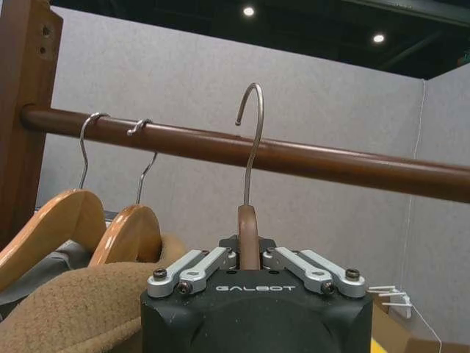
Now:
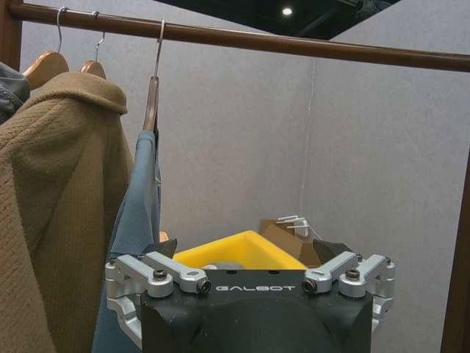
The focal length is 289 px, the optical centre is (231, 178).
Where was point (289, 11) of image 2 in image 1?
[381, 38]
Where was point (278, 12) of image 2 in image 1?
[368, 39]
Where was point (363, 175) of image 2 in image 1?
out of view
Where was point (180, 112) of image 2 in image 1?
hidden
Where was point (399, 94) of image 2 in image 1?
out of view
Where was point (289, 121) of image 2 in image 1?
hidden
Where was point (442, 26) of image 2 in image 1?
out of view
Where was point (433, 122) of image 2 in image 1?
out of view
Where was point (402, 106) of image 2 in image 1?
out of view
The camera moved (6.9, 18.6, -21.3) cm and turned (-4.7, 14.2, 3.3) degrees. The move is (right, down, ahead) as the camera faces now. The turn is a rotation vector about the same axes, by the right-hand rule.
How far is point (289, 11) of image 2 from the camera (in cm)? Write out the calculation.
Match in image 1: (381, 38)
Lens distortion: small
Corrected for the turn = (381, 38) rotated by (4.7, -14.2, -3.3) degrees = (295, 15)
Shift in x = 295 - 289 = 6 px, too small to triangulate
Depth ≈ 447.7 cm
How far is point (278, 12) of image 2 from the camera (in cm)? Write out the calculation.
Match in image 1: (368, 39)
Lens distortion: small
Corrected for the turn = (368, 39) rotated by (4.7, -14.2, -3.3) degrees = (284, 15)
Shift in x = 284 - 278 = 6 px, too small to triangulate
Depth ≈ 474.1 cm
